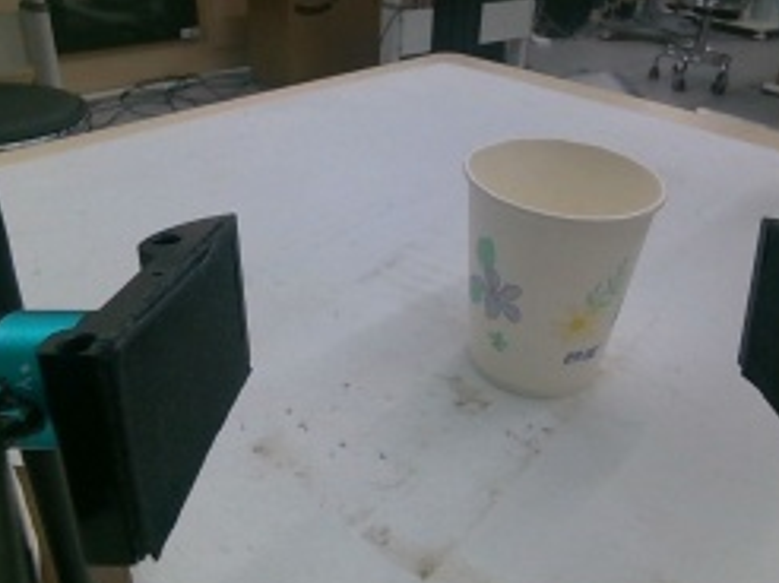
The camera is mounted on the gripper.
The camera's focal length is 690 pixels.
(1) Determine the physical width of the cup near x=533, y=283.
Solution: approx. 56 millimeters
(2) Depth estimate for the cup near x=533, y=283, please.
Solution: approx. 233 millimeters
